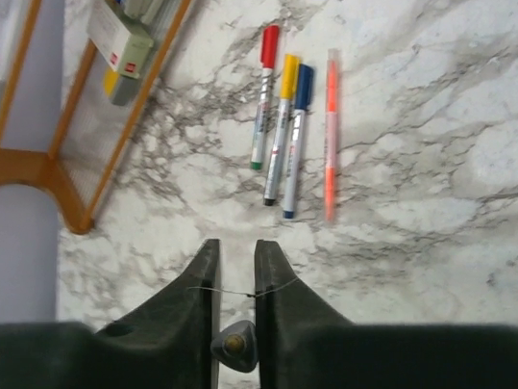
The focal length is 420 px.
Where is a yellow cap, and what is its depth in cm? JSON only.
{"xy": [290, 59], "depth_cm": 38.8}
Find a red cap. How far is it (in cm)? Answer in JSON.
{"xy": [271, 32], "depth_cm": 40.6}
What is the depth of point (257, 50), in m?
0.429
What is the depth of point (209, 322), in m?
0.092
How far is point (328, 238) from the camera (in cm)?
37.0
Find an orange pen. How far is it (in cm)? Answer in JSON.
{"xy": [331, 154], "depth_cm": 35.9}
